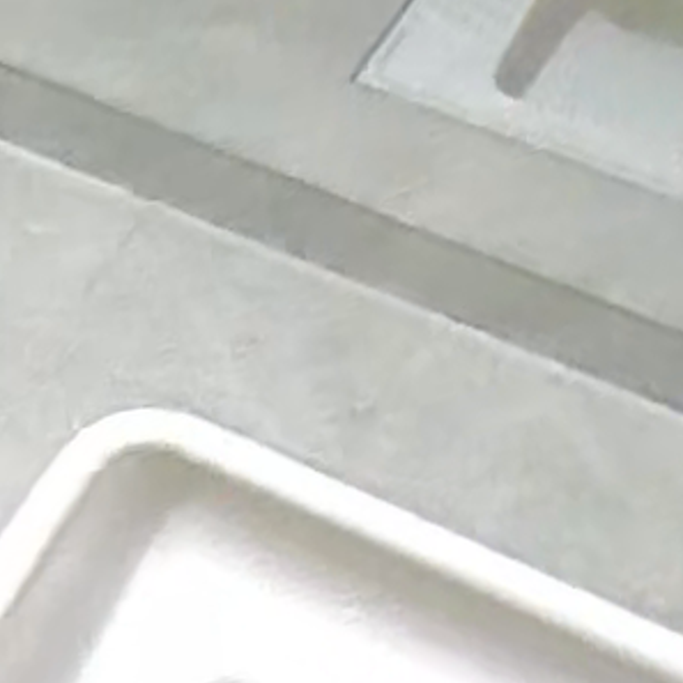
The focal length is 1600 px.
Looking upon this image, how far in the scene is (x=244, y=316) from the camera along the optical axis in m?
1.59

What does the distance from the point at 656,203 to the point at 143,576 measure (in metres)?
1.21

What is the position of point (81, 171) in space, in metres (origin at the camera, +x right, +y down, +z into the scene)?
(-0.273, -0.178, 1.664)

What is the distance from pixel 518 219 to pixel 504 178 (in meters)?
0.06

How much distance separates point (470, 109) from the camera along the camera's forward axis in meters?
1.67

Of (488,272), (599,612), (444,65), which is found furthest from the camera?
(444,65)

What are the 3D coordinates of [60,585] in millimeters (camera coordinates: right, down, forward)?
(-72, 62, 411)

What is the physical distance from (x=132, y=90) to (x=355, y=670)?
130.4 cm

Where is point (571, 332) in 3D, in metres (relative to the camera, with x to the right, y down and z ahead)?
(0.212, -0.010, 1.521)

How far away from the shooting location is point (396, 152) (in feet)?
5.28

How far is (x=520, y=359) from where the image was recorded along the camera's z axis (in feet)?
5.06

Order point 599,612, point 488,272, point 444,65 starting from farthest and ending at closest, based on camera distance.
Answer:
point 444,65
point 488,272
point 599,612

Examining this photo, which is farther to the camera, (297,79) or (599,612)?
(297,79)

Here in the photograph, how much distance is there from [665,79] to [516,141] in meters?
0.24

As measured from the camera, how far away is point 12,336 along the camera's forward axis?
1597 millimetres

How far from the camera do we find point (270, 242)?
1.59m

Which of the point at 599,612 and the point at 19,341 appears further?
the point at 19,341

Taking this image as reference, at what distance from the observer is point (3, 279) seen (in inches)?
63.70

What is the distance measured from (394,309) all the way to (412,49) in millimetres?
329

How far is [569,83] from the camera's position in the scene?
5.761ft

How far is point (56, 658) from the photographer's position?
40.6 centimetres

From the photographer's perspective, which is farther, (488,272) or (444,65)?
(444,65)

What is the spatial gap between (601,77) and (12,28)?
0.65 meters
